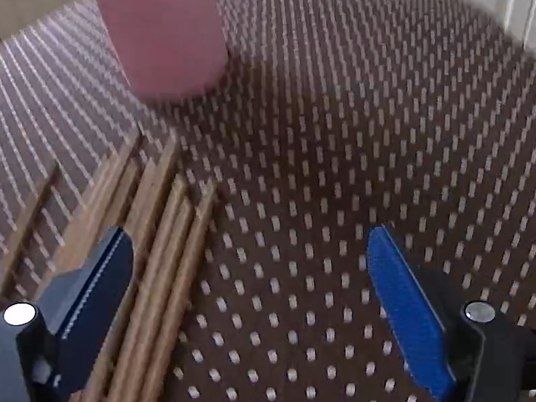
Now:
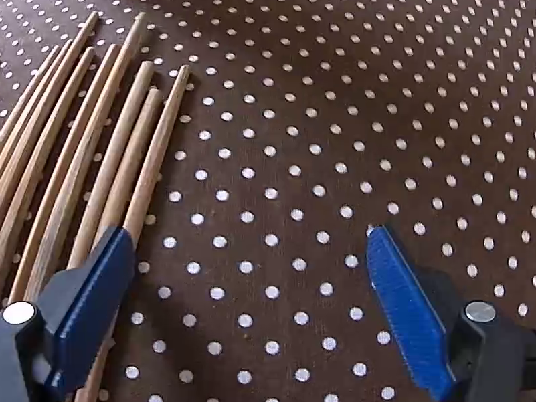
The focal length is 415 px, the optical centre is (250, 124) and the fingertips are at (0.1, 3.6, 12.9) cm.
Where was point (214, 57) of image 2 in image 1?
[237, 175]
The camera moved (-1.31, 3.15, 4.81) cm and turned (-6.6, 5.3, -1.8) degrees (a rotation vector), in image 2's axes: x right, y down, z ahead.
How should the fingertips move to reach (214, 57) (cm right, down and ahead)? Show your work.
Same point in image 1: (237, 175)
Lens distortion: small
Without the rotation = (237, 175) rotated by (6.6, -5.3, 1.8) degrees = (198, 126)
Parallax in y = 126 - 57 = 69 px
Pixels from centre = 126 - 124 = 2 px
Depth = (focal length · move down - pixels from centre · move ahead) / parallax = (415 · 3.15 - 2 · 4.81) / 69 = (1307.25 - 9.62) / 69 = 1297.63 / 69 = 18.8 cm
Right of the camera = (x - centre x) · depth / focal length = (214 - 250) · 18.8 / 415 = -1.6 cm
Down from the camera = (y - centre y) · depth / focal length = (57 - 124) · 18.8 / 415 = -3.0 cm
From the fingertips = (right, down, depth) - fingertips = (-1.6, -3.0, 18.8) - (0.1, 3.6, 12.9) = (-1.7, -6.6, 5.9) cm
Between the fingers? no
